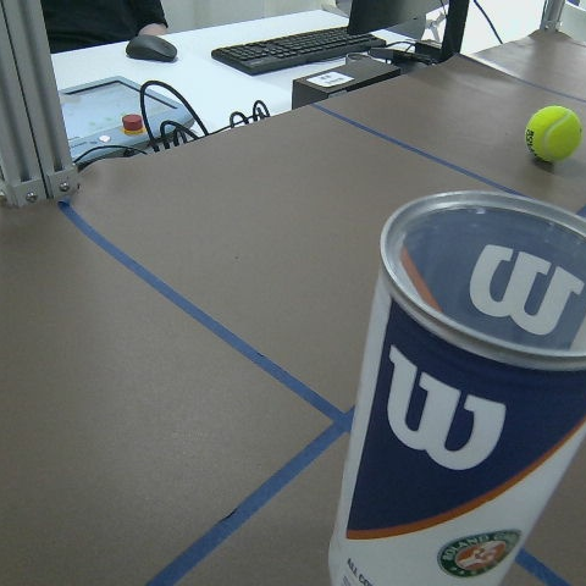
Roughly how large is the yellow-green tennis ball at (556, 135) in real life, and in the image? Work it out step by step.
Actual size ≈ 6.7 cm
Edge pixels: (534, 113), (572, 151)
Apparent size = sqrt((572 - 534)^2 + (151 - 113)^2) = 54 px
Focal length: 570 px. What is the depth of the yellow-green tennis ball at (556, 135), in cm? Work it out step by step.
Distance = focal length * actual size / apparent size = 570 * 6.7 / 54 = 70.7 cm
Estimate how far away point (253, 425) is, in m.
0.366
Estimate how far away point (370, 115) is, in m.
0.800
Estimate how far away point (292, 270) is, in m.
0.499
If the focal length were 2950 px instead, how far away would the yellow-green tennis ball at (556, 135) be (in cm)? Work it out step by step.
Distance = focal length * actual size / apparent size = 2950 * 6.7 / 54 = 366.0 cm
